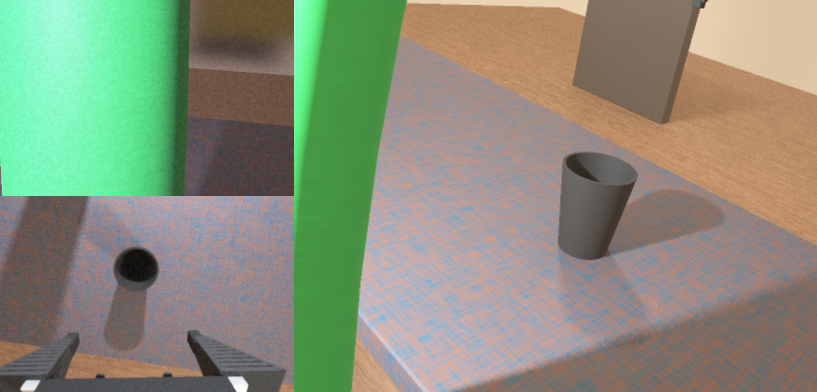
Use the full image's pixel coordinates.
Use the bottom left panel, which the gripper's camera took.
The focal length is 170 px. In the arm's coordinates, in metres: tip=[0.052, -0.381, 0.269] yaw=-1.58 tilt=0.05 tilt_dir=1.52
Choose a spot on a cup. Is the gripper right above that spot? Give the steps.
Cup: pixel (135, 269)
Going straight down, the gripper lands at: (138, 269)
Offset right in the picture ≈ -0.005 m
Offset up in the picture ≈ 0.000 m
Picture right, in the arm's axes = (cos(yaw), sin(yaw)) = (cos(-1.58), sin(-1.58)) = (-0.009, -1.000)
Picture up, in the arm's axes = (-sin(yaw), cos(yaw)) = (1.000, -0.009)
Move = offset right × picture right + offset up × picture up = -0.005 × (-0.009, -1.000) + 0.000 × (1.000, -0.009) = (0.000, 0.005) m
Target = tip + move = (0.052, -0.381) + (0.000, 0.005) = (0.052, -0.376) m
Length of the move = √(0.000² + 0.005²) = 0.005 m
Lined up (within 0.02 m)? 0.005 < 0.02, so yes
